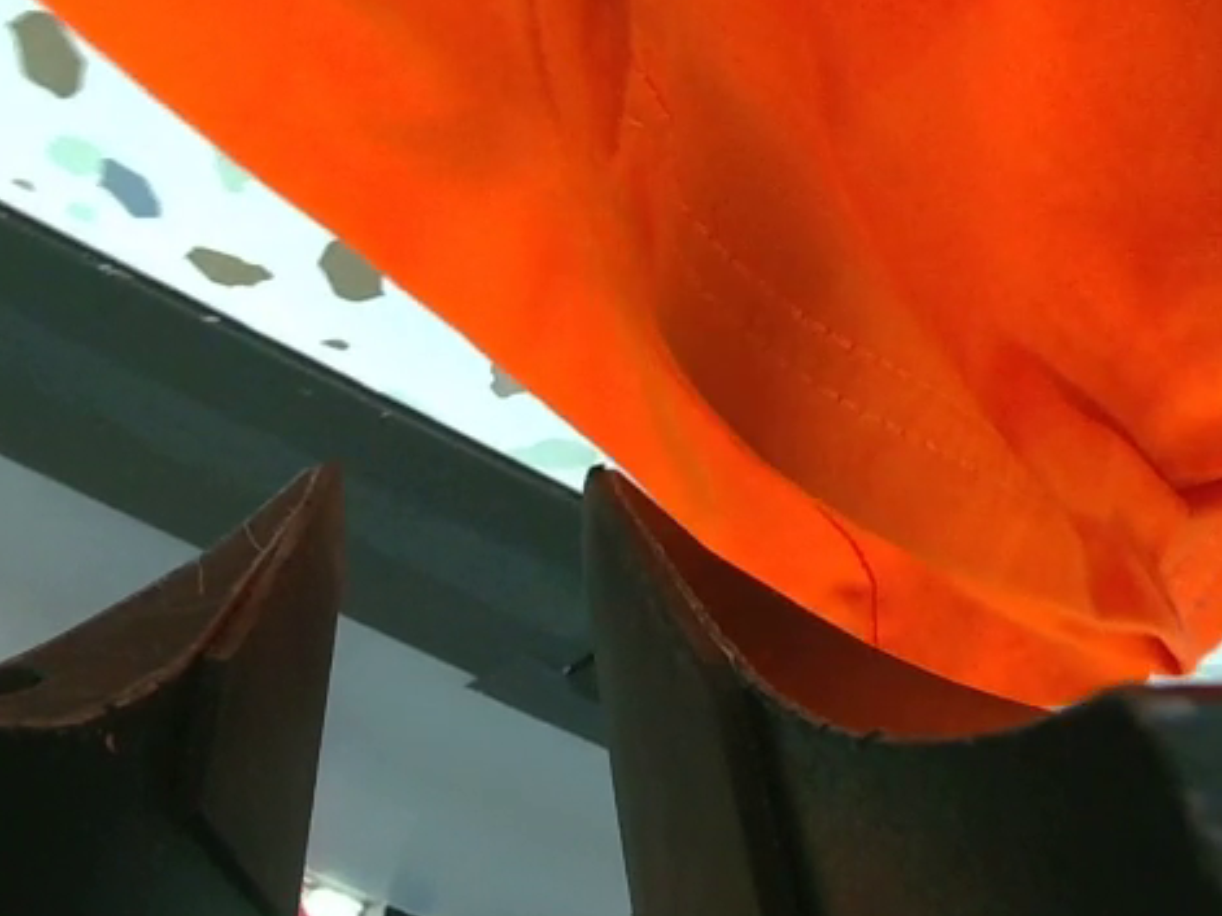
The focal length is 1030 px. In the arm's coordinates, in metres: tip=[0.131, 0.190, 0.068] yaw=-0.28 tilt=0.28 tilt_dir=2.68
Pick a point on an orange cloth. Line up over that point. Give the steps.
Orange cloth: at (802, 92)
Where the gripper would land: (544, 256)
Gap right in the picture ≈ 0.037 m
Gap up in the picture ≈ 0.042 m
Picture right, in the arm's axes = (cos(yaw), sin(yaw)) = (cos(-0.28), sin(-0.28)) = (0.961, -0.276)
Picture up, in the arm's axes = (-sin(yaw), cos(yaw)) = (0.276, 0.961)
Move = gap right × picture right + gap up × picture up = 0.037 × (0.961, -0.276) + 0.042 × (0.276, 0.961) = (0.047, 0.030) m
Target = tip + move = (0.131, 0.190) + (0.047, 0.030) = (0.178, 0.220) m
Length of the move = √(0.047² + 0.030²) = 0.056 m
Lined up before moving (within 0.02 m)? 0.056 ≥ 0.02, so no
